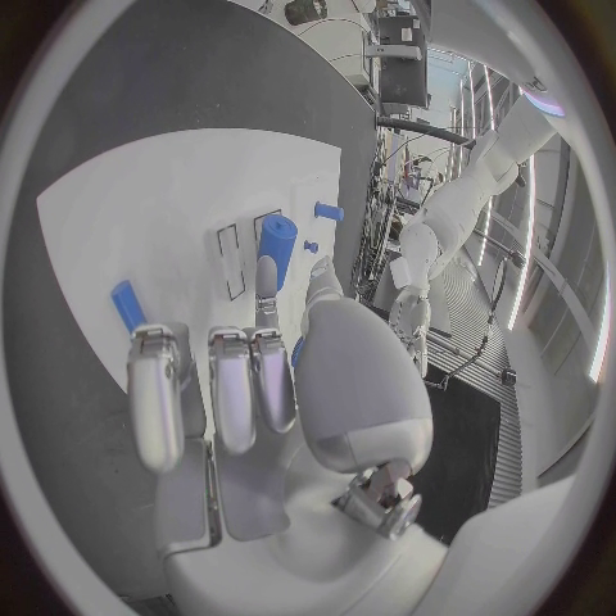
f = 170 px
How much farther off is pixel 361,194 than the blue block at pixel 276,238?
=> That's about 31.2 cm.
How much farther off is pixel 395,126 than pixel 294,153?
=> That's about 21.2 cm.
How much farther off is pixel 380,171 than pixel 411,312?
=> That's about 19.9 cm.
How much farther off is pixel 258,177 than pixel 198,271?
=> That's about 2.4 cm.
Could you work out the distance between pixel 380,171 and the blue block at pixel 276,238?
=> It comes to 60.0 cm.
